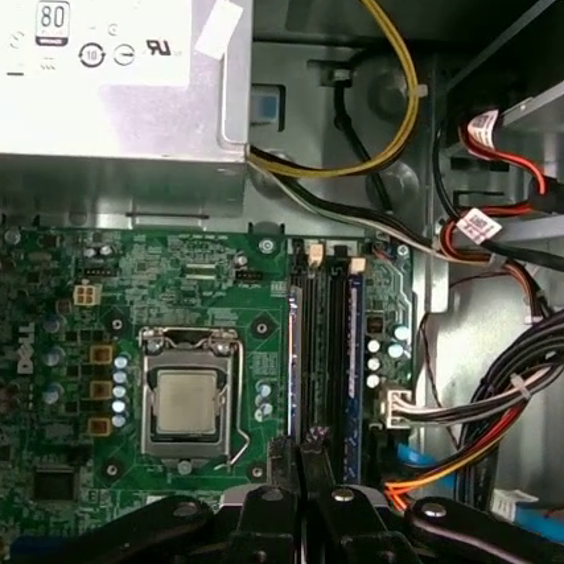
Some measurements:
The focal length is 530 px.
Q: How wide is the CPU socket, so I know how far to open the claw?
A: Approximately 4.6 centimeters.
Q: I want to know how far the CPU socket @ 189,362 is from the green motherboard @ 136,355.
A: I get 2.8 centimeters.
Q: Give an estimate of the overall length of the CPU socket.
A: It comes to about 6.7 centimeters.
